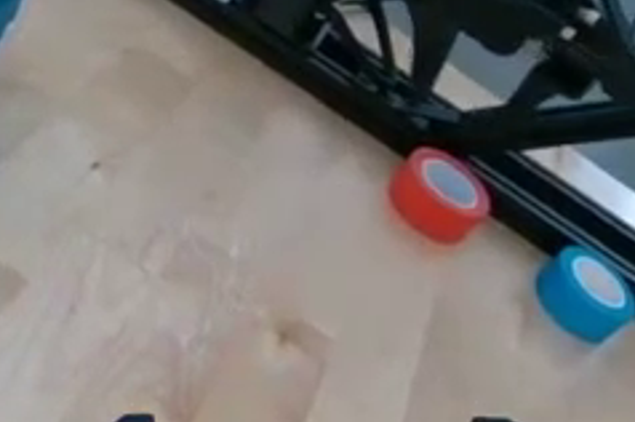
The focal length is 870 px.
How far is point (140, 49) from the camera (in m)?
0.533
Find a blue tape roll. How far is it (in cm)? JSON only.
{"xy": [582, 292], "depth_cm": 54.4}
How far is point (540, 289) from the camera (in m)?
0.562
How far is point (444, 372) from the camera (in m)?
0.469
